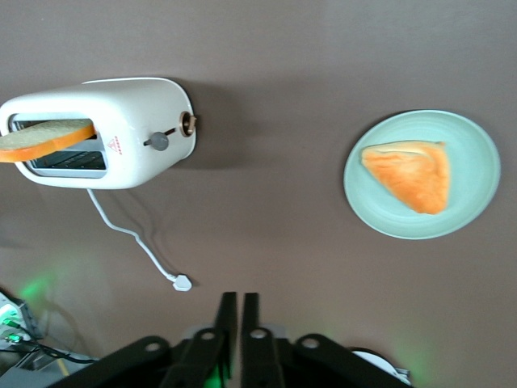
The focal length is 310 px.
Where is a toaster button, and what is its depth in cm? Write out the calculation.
Location: (159, 142)
Edge pixels: (149, 137), (168, 144)
Size in pixels = √((168 − 149)² + (144 − 137)²) = 20 px
Real size ≈ 2.5 cm
Depth = focal length × real size / size in pixels = 310 × 2.5 / 20 = 38.8 cm
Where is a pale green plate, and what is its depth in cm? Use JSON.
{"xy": [485, 161], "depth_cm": 41.6}
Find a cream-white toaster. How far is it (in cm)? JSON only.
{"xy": [100, 130], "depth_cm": 37.2}
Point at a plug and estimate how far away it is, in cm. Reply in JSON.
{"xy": [183, 283], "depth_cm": 67.8}
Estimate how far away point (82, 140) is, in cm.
39.4
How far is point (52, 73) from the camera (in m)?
0.540
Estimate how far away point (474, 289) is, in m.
0.513
